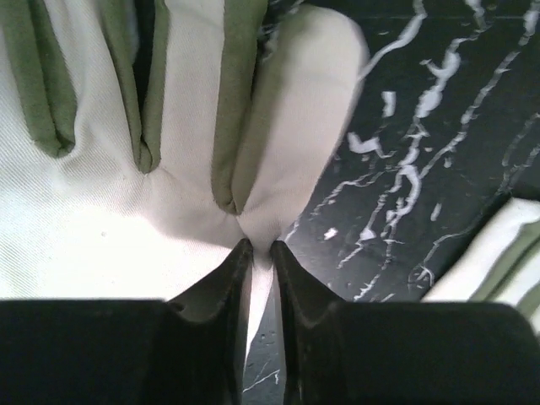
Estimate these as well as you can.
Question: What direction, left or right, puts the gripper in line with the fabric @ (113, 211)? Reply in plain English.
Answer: The fabric @ (113, 211)? left.

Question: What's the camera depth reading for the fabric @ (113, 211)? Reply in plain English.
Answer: Approximately 0.139 m.

